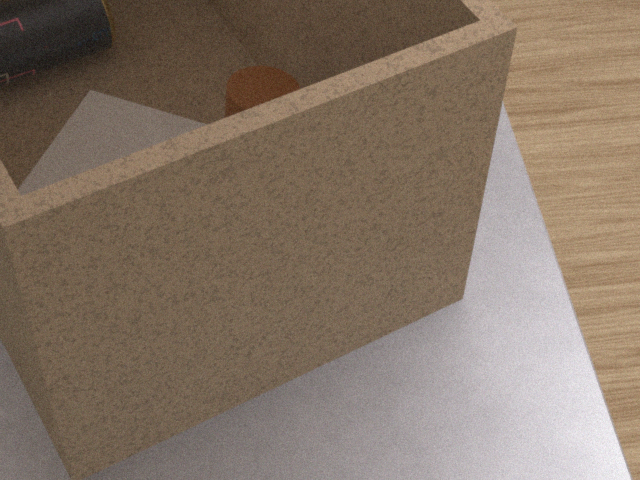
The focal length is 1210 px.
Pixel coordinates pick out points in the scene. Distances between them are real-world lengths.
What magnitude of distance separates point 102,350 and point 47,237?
0.10 metres

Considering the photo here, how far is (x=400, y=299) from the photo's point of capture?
0.71m

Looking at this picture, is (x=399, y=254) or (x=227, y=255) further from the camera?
(x=399, y=254)

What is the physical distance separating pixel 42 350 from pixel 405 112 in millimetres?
206

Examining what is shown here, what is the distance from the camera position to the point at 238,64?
0.88 m

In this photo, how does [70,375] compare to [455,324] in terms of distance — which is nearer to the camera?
[70,375]

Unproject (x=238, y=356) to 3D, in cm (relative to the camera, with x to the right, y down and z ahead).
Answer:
(-4.5, 6.4, 66.2)

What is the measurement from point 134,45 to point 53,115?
0.290 ft

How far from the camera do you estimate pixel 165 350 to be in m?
0.62

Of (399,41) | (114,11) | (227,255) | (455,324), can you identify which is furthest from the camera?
(114,11)

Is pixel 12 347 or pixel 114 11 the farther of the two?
pixel 114 11

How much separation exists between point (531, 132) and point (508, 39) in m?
1.15

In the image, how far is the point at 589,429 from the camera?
696 millimetres

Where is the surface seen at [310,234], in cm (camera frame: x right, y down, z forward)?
(-0.5, -0.3, 61.5)

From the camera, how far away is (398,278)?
0.69 metres

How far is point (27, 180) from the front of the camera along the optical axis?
0.79m

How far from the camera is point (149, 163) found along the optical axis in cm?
52.0

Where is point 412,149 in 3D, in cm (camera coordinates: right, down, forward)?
(4.7, -4.6, 60.9)

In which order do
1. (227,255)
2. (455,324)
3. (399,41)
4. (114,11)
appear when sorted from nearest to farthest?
(227,255), (399,41), (455,324), (114,11)

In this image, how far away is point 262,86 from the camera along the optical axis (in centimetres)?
70.8

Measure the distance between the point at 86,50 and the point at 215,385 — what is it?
302 mm

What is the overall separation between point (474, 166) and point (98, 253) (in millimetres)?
218

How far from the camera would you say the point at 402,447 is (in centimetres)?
68.5
